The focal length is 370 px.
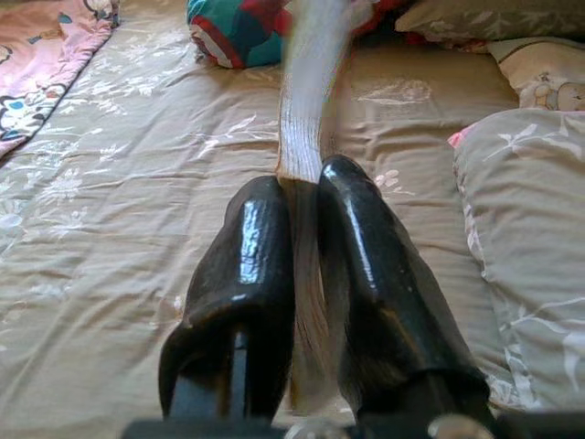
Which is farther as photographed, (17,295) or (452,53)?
(452,53)

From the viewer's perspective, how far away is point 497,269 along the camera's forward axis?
0.387m

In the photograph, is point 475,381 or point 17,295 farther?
point 17,295

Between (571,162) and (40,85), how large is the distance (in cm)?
103.5

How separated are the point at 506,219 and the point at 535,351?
145 mm

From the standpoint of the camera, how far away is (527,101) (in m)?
0.605

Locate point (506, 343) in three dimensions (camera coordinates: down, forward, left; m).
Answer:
(0.126, 0.359, -0.218)

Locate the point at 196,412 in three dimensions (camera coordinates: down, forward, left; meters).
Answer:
(0.035, 0.064, 0.016)

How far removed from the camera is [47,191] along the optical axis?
2.075ft

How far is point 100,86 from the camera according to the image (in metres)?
0.858

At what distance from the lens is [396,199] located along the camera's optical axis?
54.1 centimetres

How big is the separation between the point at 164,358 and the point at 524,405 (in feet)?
1.216

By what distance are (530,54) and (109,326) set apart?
824 mm

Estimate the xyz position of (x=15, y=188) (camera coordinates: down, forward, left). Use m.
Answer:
(-0.050, 0.645, 0.486)

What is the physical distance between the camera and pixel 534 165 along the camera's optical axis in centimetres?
41.2

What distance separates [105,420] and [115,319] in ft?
0.378

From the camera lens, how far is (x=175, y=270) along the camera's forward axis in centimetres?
49.6

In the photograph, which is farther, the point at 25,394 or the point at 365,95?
the point at 365,95

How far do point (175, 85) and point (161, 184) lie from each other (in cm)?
32.0

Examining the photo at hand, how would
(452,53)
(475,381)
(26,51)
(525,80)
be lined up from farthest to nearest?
(26,51)
(452,53)
(525,80)
(475,381)

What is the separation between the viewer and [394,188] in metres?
0.557

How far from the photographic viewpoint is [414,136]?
622 millimetres

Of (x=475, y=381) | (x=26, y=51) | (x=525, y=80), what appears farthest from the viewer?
(x=26, y=51)
